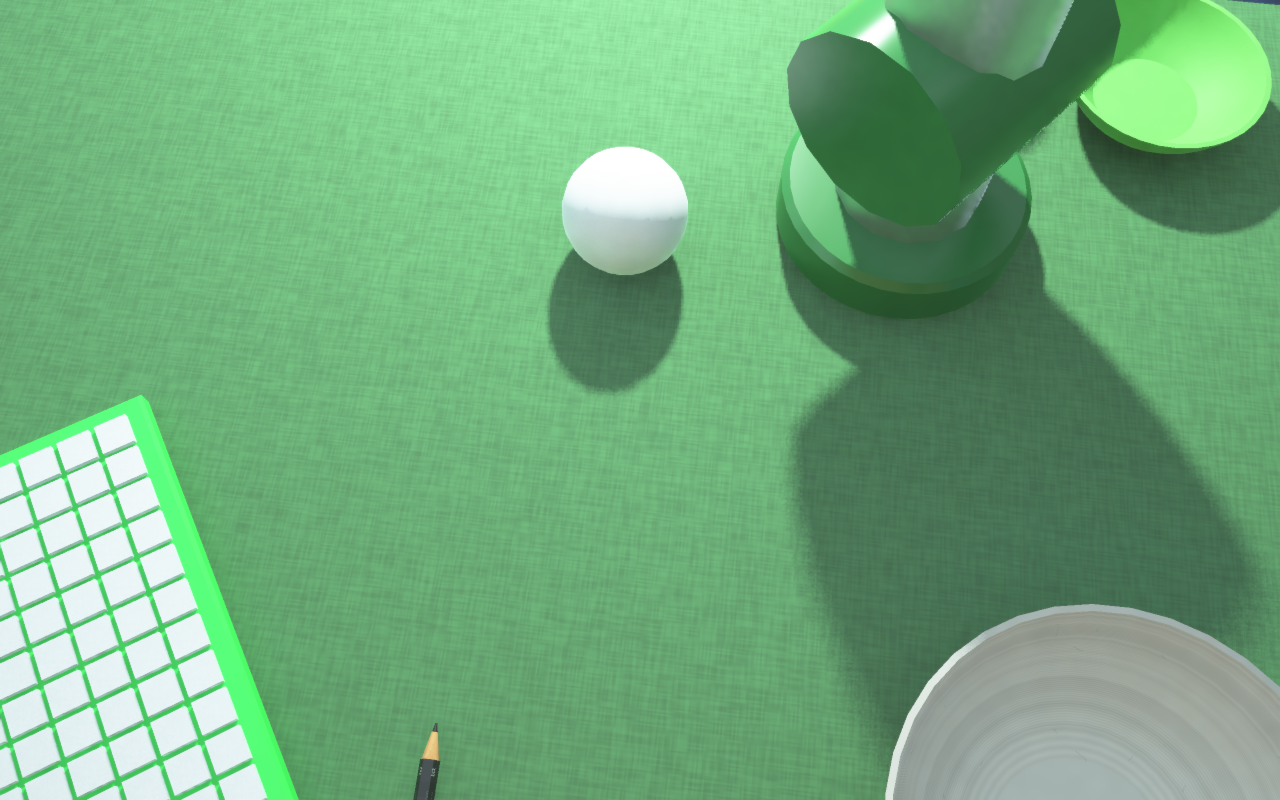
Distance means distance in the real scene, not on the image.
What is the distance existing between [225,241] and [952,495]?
0.415 m

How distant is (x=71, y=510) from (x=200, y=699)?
0.120 metres

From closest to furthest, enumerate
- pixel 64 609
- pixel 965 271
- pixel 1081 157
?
pixel 64 609 < pixel 965 271 < pixel 1081 157

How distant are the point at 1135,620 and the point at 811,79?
27.8 cm

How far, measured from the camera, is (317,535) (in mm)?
576

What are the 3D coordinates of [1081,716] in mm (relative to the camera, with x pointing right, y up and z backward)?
(202, -145, -532)

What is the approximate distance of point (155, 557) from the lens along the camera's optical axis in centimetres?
55.3

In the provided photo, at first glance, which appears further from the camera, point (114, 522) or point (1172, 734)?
point (114, 522)

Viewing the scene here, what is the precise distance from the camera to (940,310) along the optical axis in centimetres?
61.8

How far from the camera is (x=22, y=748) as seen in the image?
1.696ft

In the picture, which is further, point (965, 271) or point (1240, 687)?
point (965, 271)

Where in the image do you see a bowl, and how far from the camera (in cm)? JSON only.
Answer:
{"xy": [1179, 78], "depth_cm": 68.9}

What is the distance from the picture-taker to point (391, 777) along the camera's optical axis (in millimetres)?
529

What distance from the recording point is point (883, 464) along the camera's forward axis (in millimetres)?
592

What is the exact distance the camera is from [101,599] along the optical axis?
1.788 ft

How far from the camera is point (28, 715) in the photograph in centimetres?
52.3

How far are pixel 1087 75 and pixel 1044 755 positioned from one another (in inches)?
12.17

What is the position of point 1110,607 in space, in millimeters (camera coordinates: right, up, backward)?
(203, -89, -501)
